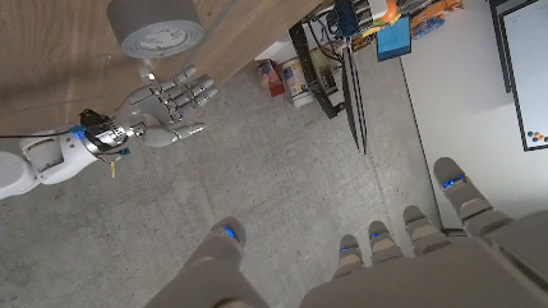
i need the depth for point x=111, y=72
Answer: roughly 744 millimetres
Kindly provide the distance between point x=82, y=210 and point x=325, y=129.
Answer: roughly 1203 millimetres
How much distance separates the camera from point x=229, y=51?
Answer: roughly 882 millimetres
